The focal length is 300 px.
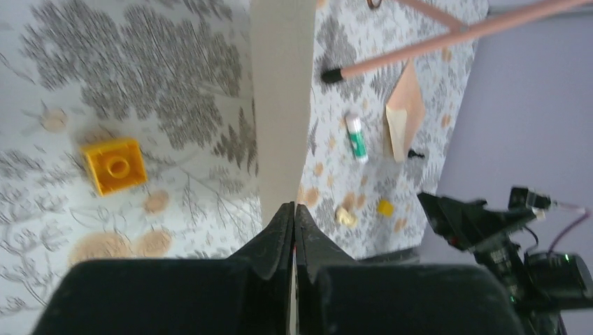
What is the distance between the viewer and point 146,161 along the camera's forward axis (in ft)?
0.780

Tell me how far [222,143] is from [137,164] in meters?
0.088

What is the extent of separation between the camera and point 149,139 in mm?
236

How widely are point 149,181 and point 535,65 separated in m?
0.965

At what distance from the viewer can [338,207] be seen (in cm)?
47.7

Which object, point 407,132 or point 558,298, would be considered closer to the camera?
point 558,298

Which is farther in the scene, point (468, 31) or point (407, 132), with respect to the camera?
point (407, 132)

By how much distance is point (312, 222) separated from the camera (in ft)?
0.374

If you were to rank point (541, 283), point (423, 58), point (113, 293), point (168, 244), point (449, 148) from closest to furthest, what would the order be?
point (113, 293) < point (168, 244) < point (541, 283) < point (423, 58) < point (449, 148)

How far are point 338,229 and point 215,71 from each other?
12.88 inches

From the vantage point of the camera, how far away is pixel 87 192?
21.2cm

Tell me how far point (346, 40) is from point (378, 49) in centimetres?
8.8

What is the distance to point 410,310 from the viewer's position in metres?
0.030

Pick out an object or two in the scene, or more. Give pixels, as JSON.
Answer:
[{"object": "sheet", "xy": [281, 104]}]

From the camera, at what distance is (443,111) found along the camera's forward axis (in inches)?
29.54

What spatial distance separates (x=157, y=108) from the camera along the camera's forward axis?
0.234 metres

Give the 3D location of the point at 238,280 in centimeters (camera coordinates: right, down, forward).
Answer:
(-0.7, 1.3, 3.4)

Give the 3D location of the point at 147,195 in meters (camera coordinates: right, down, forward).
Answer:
(-0.123, 0.020, 0.244)
